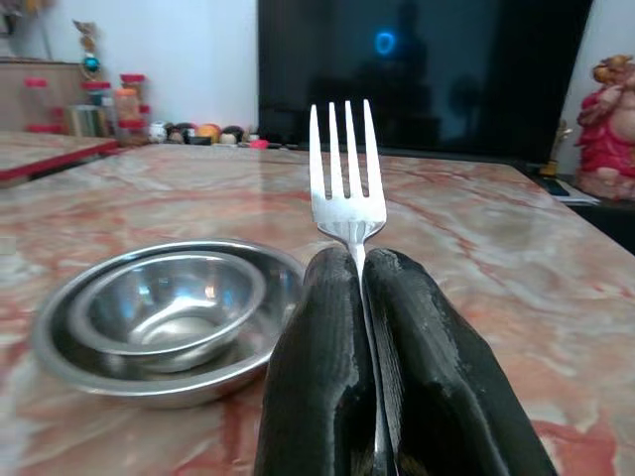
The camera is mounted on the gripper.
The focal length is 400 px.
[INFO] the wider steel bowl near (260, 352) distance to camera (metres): 0.212
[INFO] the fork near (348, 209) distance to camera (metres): 0.123
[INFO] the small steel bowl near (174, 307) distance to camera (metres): 0.291
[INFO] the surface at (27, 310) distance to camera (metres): 0.320
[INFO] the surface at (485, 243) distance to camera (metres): 0.472
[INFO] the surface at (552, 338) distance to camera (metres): 0.306
